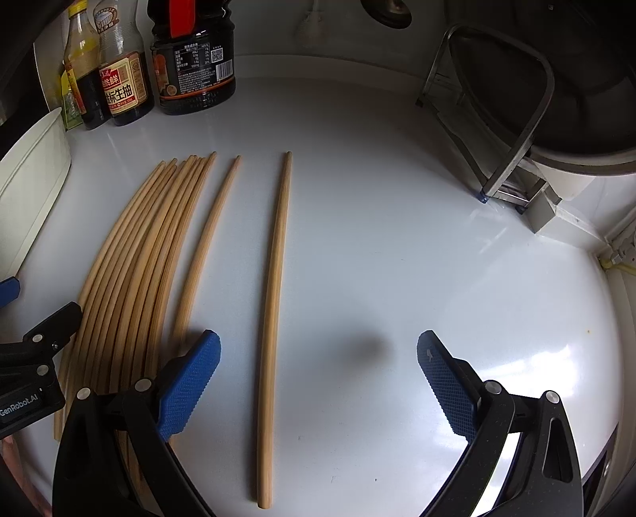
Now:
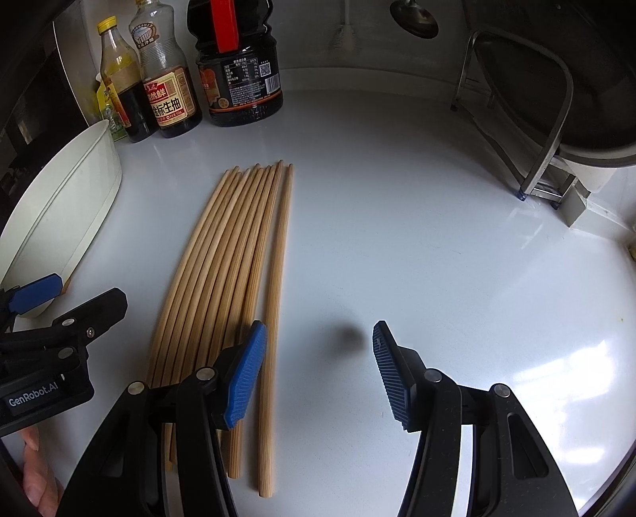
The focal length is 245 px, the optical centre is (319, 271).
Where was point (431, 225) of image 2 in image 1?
[372, 226]
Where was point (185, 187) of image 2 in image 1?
[123, 180]
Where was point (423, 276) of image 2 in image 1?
[356, 285]
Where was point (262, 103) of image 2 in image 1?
[211, 90]
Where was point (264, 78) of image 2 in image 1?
[215, 65]
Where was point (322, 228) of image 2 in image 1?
[246, 228]
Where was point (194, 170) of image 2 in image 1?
[134, 162]
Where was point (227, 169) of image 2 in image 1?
[163, 160]
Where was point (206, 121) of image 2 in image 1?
[157, 108]
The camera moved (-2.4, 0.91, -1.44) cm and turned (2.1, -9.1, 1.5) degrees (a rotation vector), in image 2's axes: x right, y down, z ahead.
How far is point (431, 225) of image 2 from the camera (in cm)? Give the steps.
Same point in image 1: (372, 226)
Lens distortion: too large to triangulate
Depth ≈ 16.9 cm
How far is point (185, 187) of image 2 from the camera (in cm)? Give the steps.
Same point in image 1: (123, 180)
Lens distortion: too large to triangulate
Depth ≈ 20.1 cm
